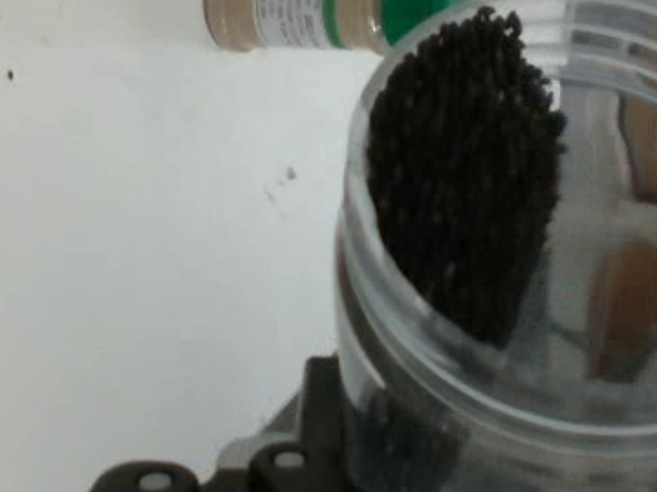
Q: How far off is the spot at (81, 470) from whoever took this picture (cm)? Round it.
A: 41 cm
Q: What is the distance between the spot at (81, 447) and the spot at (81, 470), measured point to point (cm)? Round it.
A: 1 cm
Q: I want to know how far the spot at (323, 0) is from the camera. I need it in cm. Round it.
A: 42 cm
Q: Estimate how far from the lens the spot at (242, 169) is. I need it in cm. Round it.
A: 48 cm
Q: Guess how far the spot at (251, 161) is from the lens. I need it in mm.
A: 488 mm
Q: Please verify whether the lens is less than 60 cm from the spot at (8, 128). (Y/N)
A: Y
